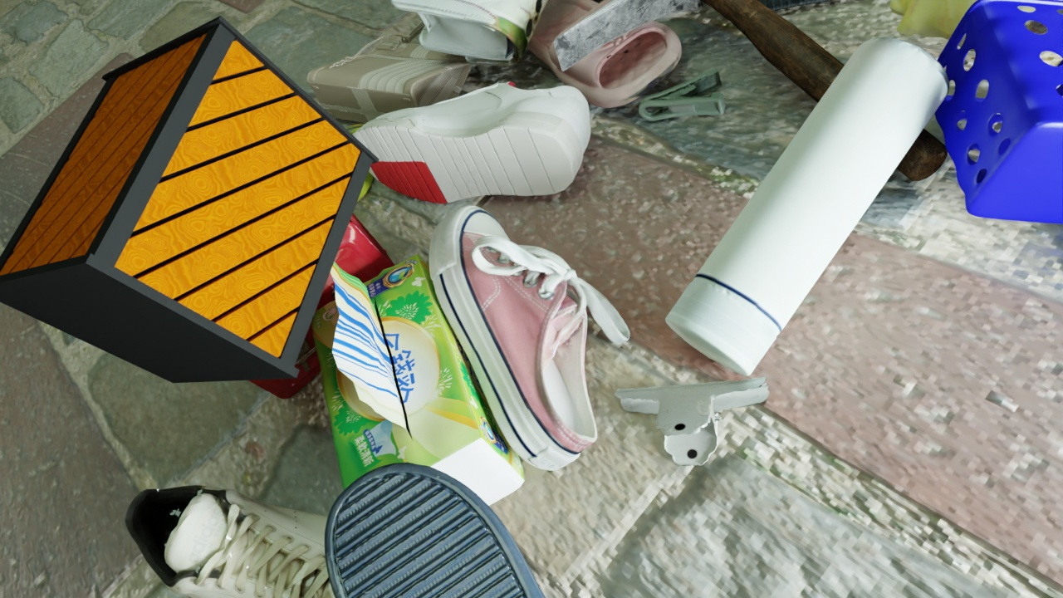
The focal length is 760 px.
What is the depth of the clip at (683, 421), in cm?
49.1
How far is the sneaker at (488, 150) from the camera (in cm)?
71.7
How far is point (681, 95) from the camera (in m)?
0.66
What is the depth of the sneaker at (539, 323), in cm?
55.4
